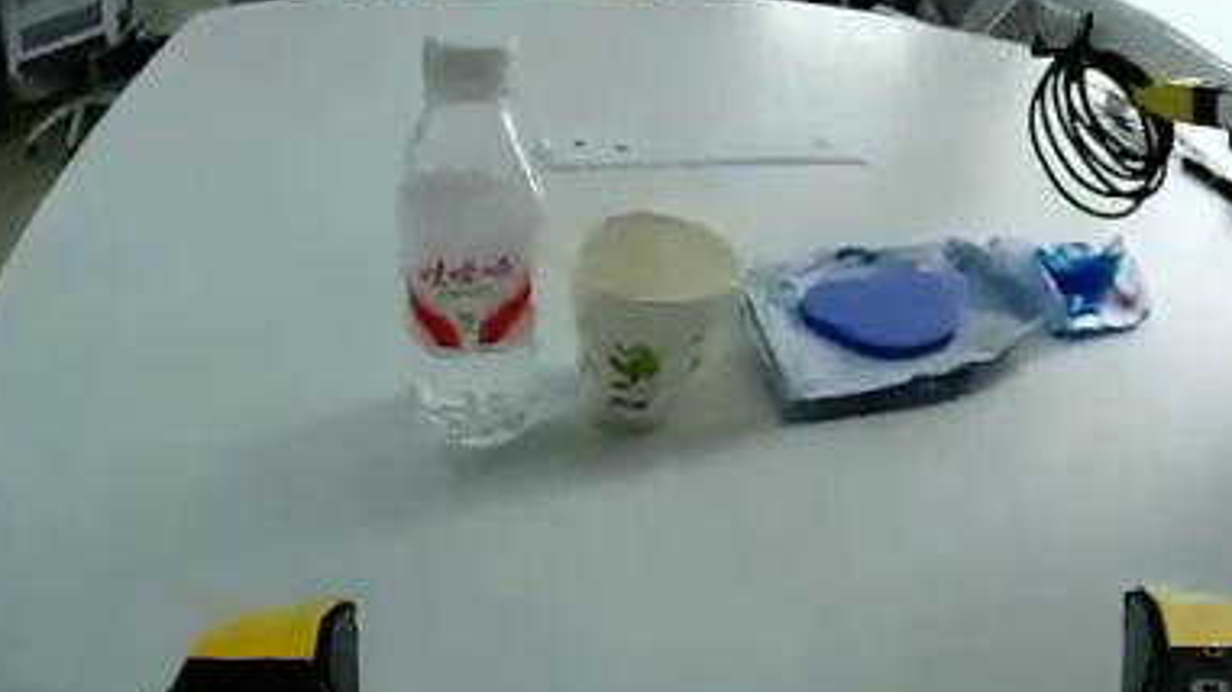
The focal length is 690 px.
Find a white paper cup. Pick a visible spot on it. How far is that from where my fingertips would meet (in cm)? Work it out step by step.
Where the fingertips would meet: at (707, 579), depth ≈ 12.4 cm
White paper cup: at (658, 279), depth ≈ 28.7 cm
Forward = object depth - fingertip depth = 28.7 - 12.4 = 16.3 cm
Right of the fingertips ≈ -2.4 cm
Down from the fingertips ≈ -6.5 cm
Total distance = sqrt(forward^2 + right^2 + down^2) = sqrt(16.3^2 + (-2.4)^2 + (-6.5)^2) = 17.7 cm
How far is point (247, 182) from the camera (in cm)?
40.5
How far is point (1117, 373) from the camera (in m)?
0.430
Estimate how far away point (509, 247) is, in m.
0.227
